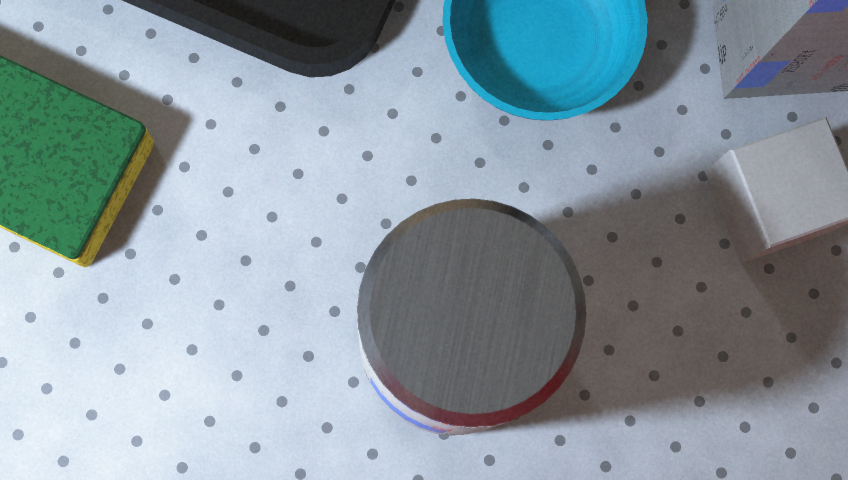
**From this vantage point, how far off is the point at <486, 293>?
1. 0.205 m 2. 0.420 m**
2. 0.420 m

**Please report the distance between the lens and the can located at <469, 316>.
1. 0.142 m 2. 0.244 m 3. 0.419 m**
3. 0.419 m

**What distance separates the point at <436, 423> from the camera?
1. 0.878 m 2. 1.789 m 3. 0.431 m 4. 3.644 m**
3. 0.431 m

